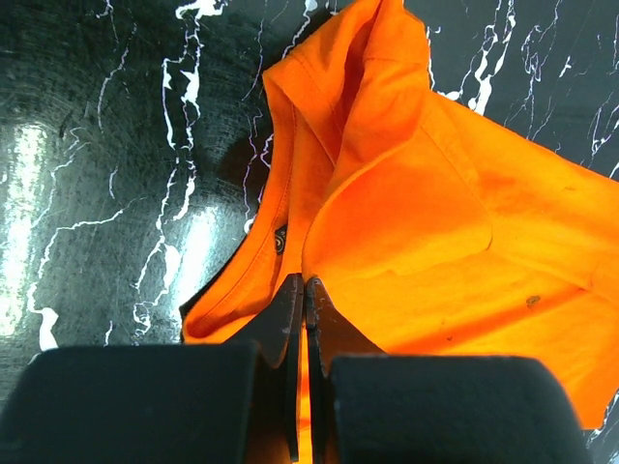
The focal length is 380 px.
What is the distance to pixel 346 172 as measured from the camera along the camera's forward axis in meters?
0.19

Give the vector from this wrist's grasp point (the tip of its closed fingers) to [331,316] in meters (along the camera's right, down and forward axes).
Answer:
(0.007, 0.002, -0.051)

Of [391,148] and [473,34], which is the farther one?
[473,34]

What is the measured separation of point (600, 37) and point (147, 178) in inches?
13.71

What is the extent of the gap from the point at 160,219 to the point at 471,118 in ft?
0.70

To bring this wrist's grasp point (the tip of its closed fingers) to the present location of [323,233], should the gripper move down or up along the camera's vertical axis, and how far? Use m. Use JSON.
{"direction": "up", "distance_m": 0.020}

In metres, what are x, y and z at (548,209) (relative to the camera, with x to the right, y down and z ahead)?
(0.202, -0.022, 0.317)

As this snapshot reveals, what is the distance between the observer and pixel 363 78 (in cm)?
19.2

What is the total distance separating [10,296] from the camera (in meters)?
0.20

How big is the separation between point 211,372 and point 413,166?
222mm

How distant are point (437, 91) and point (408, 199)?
3.20 inches

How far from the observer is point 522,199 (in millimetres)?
303

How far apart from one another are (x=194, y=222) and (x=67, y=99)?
0.09 metres

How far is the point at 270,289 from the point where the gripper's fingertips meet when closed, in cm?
10.5

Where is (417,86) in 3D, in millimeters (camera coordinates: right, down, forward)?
(57, -80, 202)

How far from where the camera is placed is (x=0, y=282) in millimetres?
192

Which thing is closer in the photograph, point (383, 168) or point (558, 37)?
point (383, 168)

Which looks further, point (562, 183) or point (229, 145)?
point (562, 183)

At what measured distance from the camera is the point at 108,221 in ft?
0.66

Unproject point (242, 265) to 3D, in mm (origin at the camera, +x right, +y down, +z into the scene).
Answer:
(-43, 19, 238)

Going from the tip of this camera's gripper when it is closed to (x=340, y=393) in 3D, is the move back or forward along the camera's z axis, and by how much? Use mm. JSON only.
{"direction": "back", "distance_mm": 107}

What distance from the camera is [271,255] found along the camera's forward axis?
242 millimetres

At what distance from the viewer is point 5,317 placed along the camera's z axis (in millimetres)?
199

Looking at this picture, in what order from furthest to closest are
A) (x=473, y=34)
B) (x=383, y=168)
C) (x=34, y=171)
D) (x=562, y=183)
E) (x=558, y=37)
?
(x=562, y=183) → (x=558, y=37) → (x=473, y=34) → (x=383, y=168) → (x=34, y=171)

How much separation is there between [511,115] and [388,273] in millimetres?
154

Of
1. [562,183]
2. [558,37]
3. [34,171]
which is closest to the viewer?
[34,171]

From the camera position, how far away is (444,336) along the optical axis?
32.6 centimetres
